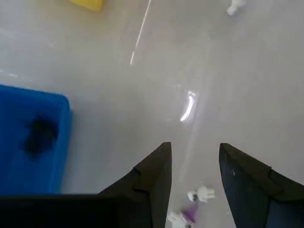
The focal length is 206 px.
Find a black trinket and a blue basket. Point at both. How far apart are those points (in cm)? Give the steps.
Black trinket: at (40, 133), depth ≈ 23.5 cm
Blue basket: at (11, 146), depth ≈ 23.2 cm
Offset across the image ≈ 3.4 cm
Depth offset = 23.5 - 23.2 = 0.3 cm
Distance = sqrt(offset across the image^2 + depth offset^2) = sqrt(3.4^2 + 0.3^2) = 3.4 cm
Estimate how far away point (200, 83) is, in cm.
27.3
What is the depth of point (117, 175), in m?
0.257
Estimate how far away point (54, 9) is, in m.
0.242
